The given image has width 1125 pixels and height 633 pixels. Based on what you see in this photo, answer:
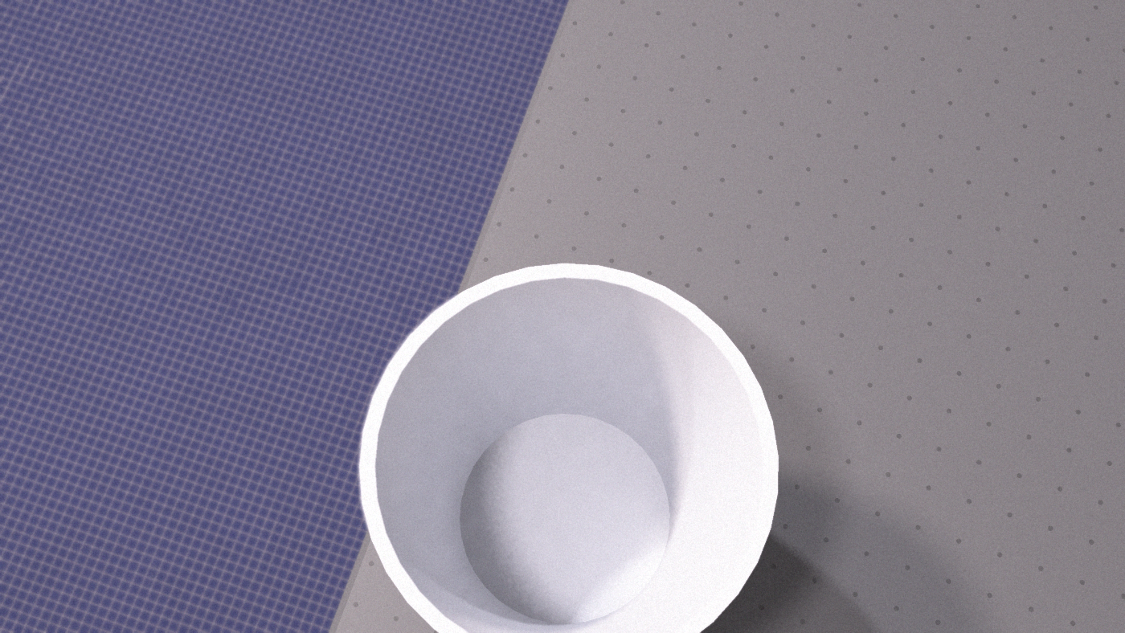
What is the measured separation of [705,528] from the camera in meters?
0.309

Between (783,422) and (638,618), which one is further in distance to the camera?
(783,422)

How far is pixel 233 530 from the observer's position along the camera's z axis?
114.1 centimetres

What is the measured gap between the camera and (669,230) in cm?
37.1

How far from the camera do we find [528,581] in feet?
1.115

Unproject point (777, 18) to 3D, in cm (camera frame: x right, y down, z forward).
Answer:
(6.0, -8.3, 38.9)

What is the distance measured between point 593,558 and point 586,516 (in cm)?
1.1

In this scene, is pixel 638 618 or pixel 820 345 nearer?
pixel 638 618

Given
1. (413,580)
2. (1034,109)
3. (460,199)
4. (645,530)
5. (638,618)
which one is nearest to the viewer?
(413,580)

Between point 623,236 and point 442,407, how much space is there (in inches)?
3.34

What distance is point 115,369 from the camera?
117.8 centimetres

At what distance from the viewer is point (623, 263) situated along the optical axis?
36.8 centimetres

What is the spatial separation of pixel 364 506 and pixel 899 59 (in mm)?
205

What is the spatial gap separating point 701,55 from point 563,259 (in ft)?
0.232

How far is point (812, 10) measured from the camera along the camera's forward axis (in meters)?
0.390

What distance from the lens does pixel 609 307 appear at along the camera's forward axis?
29.6cm

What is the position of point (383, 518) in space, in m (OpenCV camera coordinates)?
(-0.035, 0.040, 0.273)
